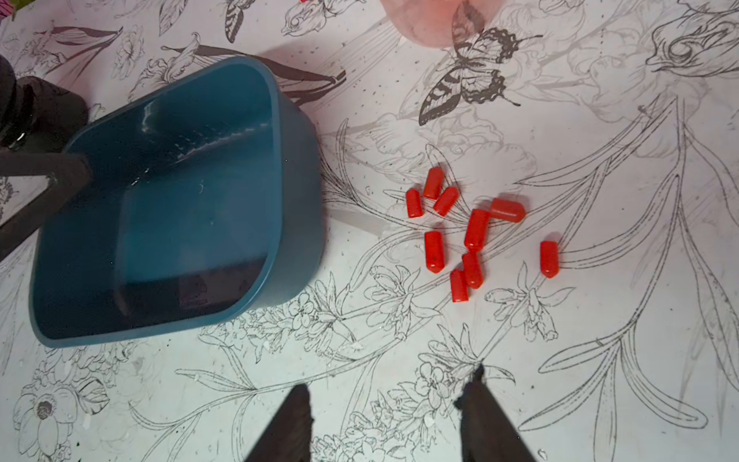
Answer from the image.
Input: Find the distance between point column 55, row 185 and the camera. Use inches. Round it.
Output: 8 in.
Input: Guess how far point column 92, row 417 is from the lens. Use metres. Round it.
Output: 0.36 m.
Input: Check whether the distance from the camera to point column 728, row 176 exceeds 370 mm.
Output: No.
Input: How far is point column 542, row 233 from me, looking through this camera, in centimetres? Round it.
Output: 22 cm.
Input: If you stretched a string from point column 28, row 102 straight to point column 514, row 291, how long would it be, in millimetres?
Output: 506 mm.
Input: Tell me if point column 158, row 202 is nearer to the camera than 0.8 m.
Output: Yes.
